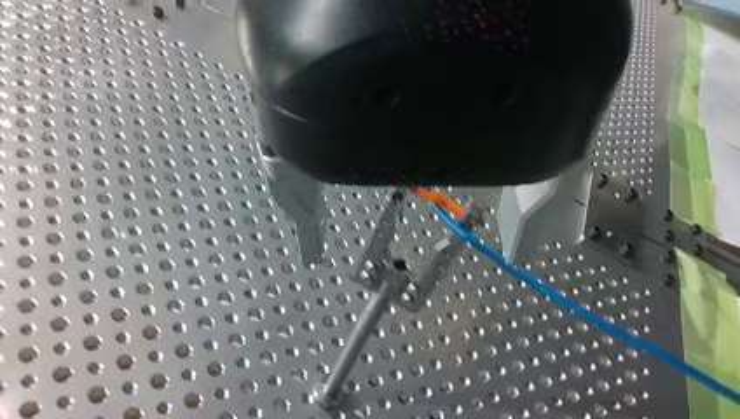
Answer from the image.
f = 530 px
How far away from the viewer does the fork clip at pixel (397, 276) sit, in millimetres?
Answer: roughly 209 mm
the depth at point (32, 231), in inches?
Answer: roughly 12.0 in
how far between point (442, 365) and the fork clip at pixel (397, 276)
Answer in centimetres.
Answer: roughly 14.2 cm
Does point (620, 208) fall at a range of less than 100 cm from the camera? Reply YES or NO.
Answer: YES
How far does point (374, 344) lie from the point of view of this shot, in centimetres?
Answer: roughly 32.5 cm
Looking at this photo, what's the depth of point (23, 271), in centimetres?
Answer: roughly 28.9 cm
